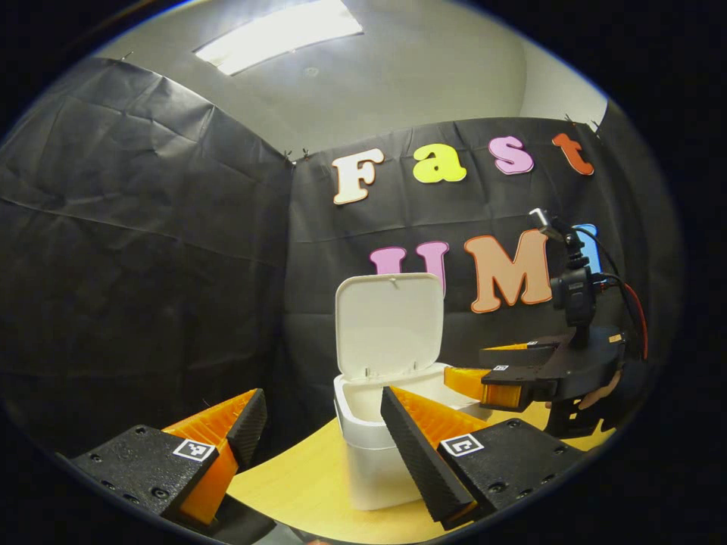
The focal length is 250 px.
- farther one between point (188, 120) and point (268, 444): Point (268, 444)
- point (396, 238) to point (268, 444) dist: 136.8 centimetres
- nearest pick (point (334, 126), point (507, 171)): Point (507, 171)
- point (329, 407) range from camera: 100.9 centimetres
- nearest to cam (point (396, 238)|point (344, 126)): Point (396, 238)
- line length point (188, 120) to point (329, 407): 153.0 centimetres
